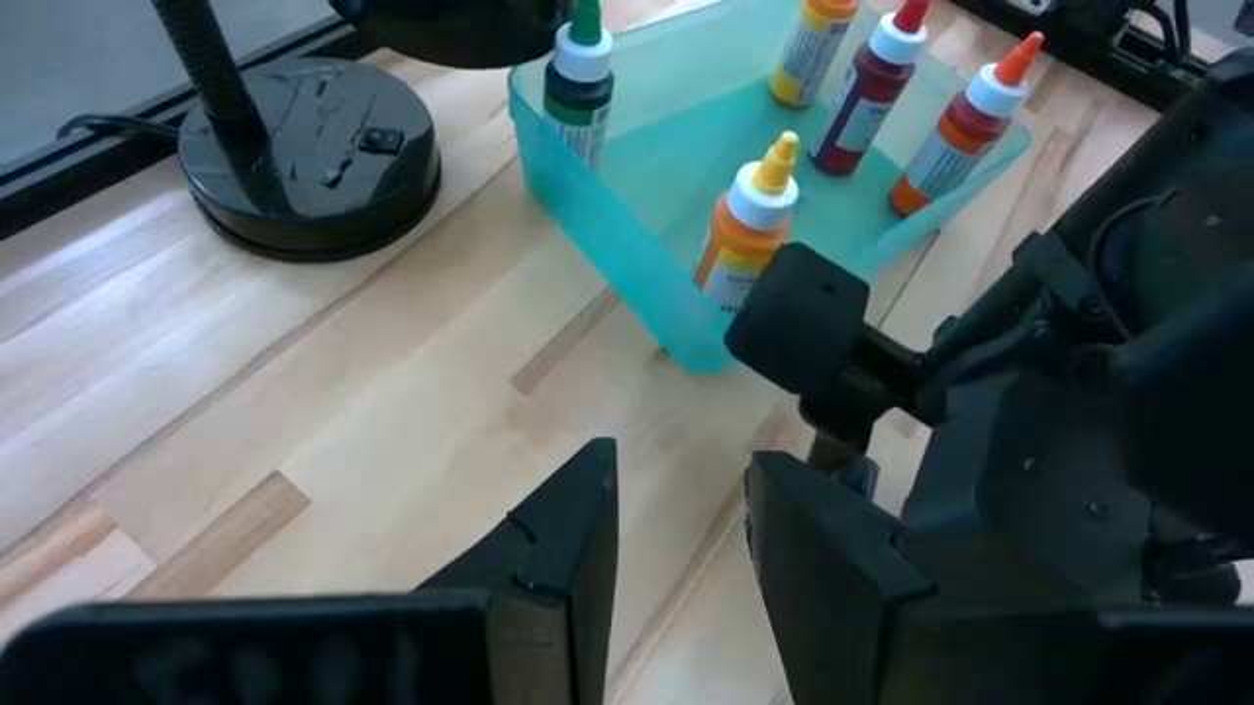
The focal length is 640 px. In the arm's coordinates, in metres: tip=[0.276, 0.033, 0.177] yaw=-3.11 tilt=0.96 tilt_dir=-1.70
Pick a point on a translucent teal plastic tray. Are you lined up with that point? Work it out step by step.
Translucent teal plastic tray: at (698, 120)
Going straight down, the gripper lands at: (563, 647)
Error right in the image: about 0.067 m
Error up in the image: about 0.322 m
Image right, in the arm's axes = (cos(yaw), sin(yaw)) = (cos(-3.11), sin(-3.11)) = (-1.000, -0.032)
Image up, in the arm's axes = (-sin(yaw), cos(yaw)) = (0.032, -1.000)
Move = error right * image right + error up * image up = 0.067 * (-1.000, -0.032) + 0.322 * (0.032, -1.000) = (-0.057, -0.324) m
Target = tip + move = (0.276, 0.033) + (-0.057, -0.324) = (0.219, -0.291) m
Length of the move = sqrt((-0.057)^2 + (-0.324)^2) = 0.329 m
Lined up (within 0.02 m)? 0.329 >= 0.02, so no
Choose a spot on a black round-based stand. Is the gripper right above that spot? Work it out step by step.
Black round-based stand: at (316, 183)
Going straight down, the gripper lands at: (563, 647)
Error right in the image: about -0.140 m
Error up in the image: about 0.202 m
Image right, in the arm's axes = (cos(yaw), sin(yaw)) = (cos(-3.11), sin(-3.11)) = (-1.000, -0.032)
Image up, in the arm's axes = (-sin(yaw), cos(yaw)) = (0.032, -1.000)
Move = error right * image right + error up * image up = -0.140 * (-1.000, -0.032) + 0.202 * (0.032, -1.000) = (0.146, -0.198) m
Target = tip + move = (0.276, 0.033) + (0.146, -0.198) = (0.422, -0.165) m
Length of the move = sqrt(0.146^2 + (-0.198)^2) = 0.246 m
Lined up (within 0.02 m)? 0.246 >= 0.02, so no
